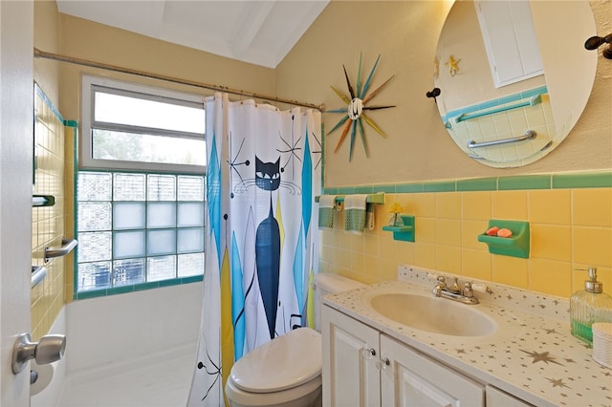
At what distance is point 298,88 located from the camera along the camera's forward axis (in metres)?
2.29

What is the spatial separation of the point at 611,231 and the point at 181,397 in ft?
7.60

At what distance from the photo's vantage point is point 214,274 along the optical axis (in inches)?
61.3

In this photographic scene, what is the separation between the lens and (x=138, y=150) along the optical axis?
7.06ft

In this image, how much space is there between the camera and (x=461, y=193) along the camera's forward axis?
3.79ft

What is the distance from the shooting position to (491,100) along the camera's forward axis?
107 cm

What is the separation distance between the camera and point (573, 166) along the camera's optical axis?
2.87 feet

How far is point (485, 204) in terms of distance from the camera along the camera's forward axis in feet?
3.54

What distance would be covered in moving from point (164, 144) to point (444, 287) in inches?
86.3

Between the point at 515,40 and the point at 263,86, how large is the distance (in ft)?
6.76

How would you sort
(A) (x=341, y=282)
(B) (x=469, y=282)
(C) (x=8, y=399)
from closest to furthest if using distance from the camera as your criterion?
(C) (x=8, y=399), (B) (x=469, y=282), (A) (x=341, y=282)

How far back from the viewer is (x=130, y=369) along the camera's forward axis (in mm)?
2053

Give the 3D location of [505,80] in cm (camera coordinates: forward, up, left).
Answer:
(103, 45, -74)

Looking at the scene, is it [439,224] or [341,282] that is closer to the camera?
[439,224]

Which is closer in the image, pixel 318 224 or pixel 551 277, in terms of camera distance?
pixel 551 277

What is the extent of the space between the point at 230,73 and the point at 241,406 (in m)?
2.43

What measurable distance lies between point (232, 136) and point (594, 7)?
154 centimetres

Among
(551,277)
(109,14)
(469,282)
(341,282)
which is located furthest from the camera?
(109,14)

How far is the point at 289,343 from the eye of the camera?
1.50 m

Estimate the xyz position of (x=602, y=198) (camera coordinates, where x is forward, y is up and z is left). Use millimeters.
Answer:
(812, 15, -864)

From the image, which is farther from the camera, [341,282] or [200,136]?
[200,136]

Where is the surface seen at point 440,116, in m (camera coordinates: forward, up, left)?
(1.23, 0.39, -0.59)

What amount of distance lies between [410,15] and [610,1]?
2.45 feet
